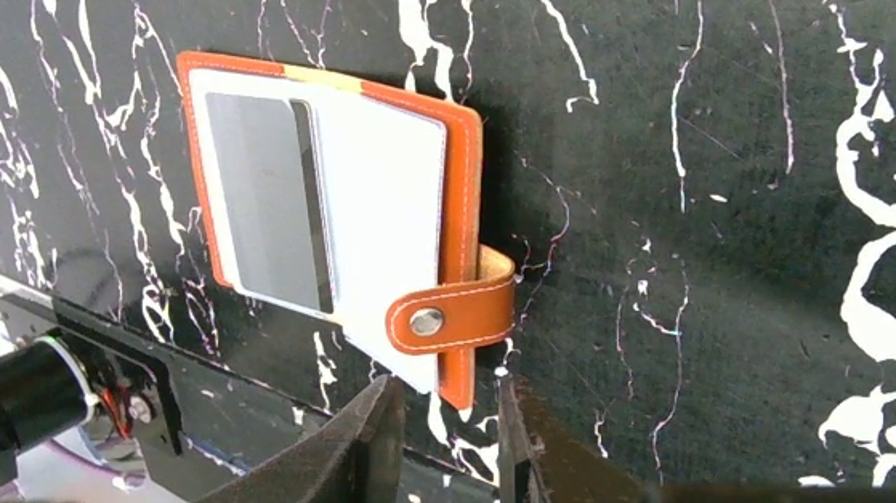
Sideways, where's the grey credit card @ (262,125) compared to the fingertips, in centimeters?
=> 7.2 cm to the left
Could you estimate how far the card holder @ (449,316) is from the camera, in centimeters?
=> 19.9 cm
